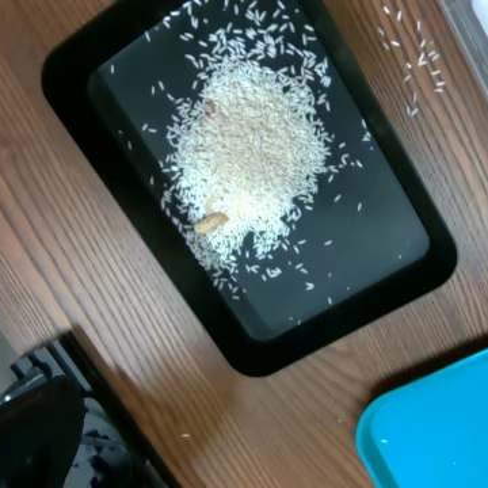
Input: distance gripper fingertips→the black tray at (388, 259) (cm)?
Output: About 26.2 centimetres
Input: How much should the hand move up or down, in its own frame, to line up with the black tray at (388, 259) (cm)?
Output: 8.9 centimetres down
